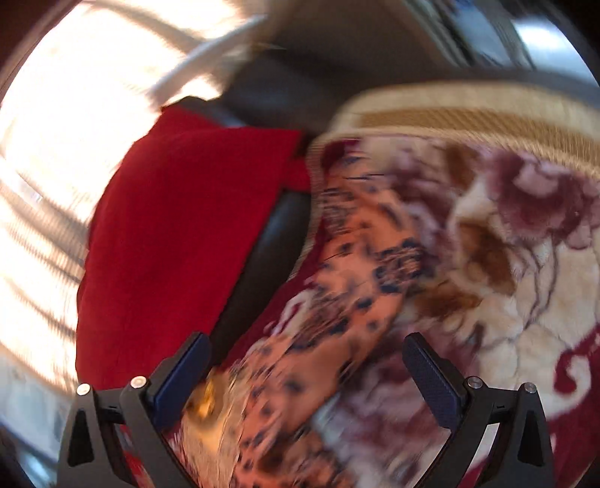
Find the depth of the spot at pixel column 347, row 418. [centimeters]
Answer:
Approx. 17.6 cm
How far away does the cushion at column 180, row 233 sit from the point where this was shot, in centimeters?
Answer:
Approx. 45.7 cm
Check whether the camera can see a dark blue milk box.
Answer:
No
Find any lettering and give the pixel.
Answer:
I can't tell, because I don't see any lettering.
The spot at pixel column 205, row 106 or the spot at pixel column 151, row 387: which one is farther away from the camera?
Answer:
The spot at pixel column 205, row 106
